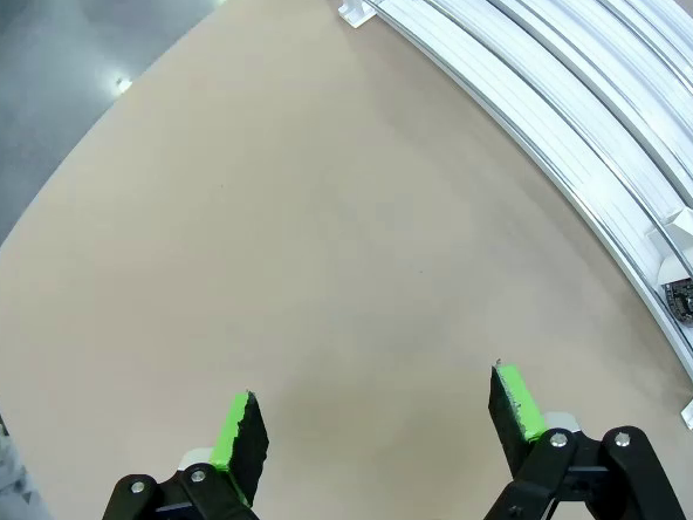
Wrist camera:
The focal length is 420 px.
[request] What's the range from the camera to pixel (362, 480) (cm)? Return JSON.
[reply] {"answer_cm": 23.7}
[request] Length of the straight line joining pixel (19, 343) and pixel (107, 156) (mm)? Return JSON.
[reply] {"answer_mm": 194}
